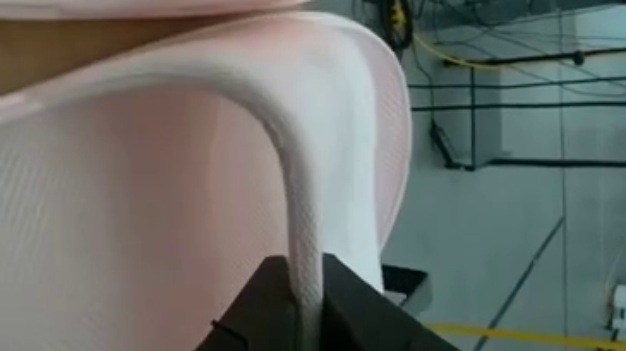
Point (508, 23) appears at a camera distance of 252.6 cm.
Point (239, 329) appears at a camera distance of 7.2 cm.
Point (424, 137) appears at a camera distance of 258.9 cm.
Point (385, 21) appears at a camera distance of 229.3 cm.
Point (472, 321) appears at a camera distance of 315.3 cm.
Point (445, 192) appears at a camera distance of 279.3 cm.
